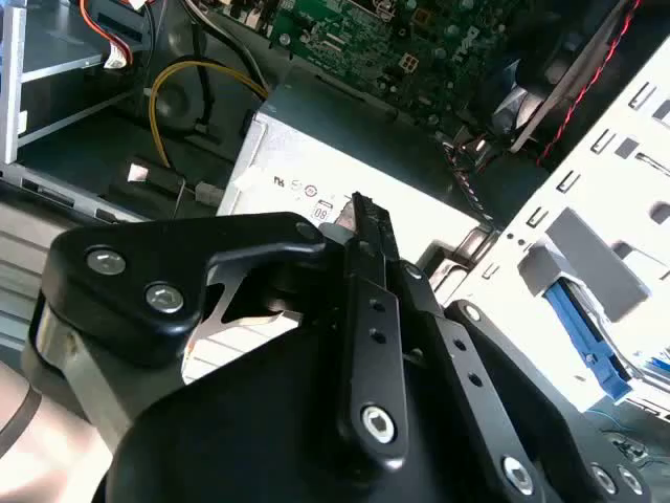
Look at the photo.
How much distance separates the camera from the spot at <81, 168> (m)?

0.267 m.

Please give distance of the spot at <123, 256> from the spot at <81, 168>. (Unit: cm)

23.4 cm.

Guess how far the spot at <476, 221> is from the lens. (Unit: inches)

8.8 in.

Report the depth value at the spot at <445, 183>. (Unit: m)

0.251 m.

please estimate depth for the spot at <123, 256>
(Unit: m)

0.077 m.

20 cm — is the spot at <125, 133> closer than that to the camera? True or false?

False.

